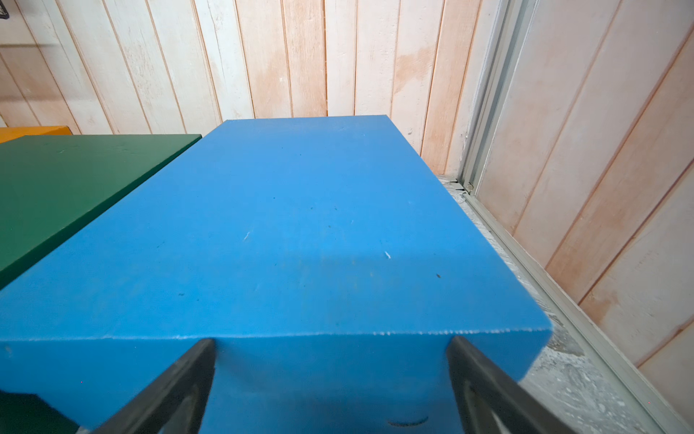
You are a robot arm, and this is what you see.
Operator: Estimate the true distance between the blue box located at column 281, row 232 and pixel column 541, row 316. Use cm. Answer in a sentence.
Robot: I get 12.6 centimeters.
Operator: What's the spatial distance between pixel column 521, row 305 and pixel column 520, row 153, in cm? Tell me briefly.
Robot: Approximately 37.6 centimeters.
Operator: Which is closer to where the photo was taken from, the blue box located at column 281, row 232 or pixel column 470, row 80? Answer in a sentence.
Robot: The closer one is the blue box located at column 281, row 232.
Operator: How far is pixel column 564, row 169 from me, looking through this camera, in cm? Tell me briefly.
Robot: 31.2 centimeters from the camera.
